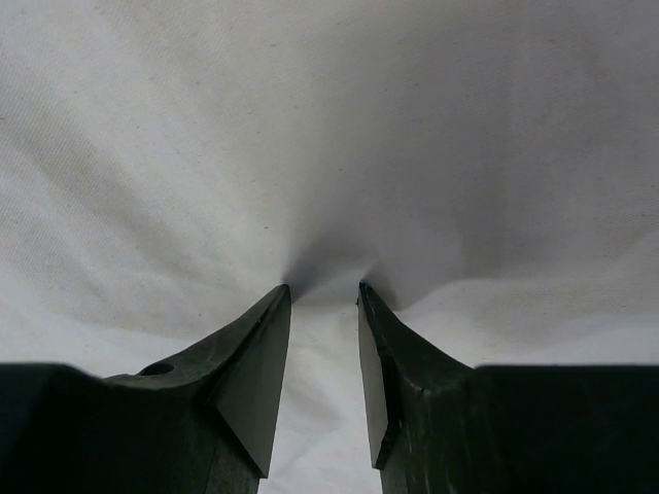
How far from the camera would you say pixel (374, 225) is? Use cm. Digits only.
12.7
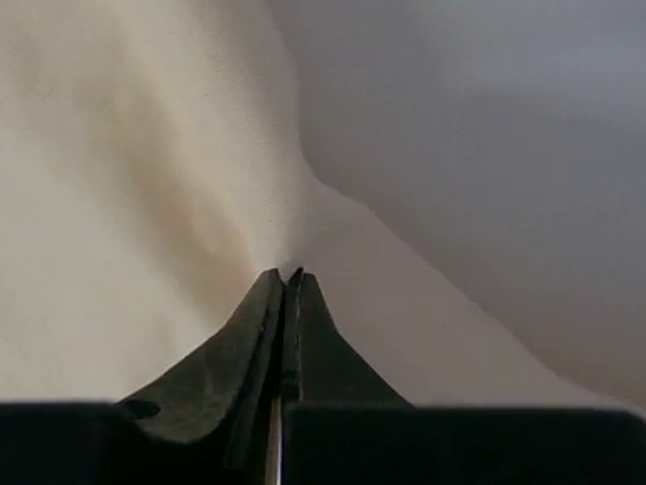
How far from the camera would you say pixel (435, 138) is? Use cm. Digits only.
18.3
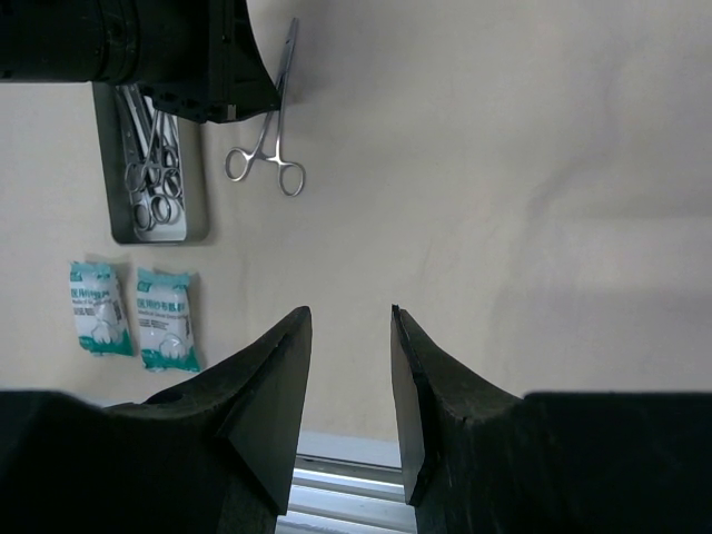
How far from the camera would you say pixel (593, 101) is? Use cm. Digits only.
29.3
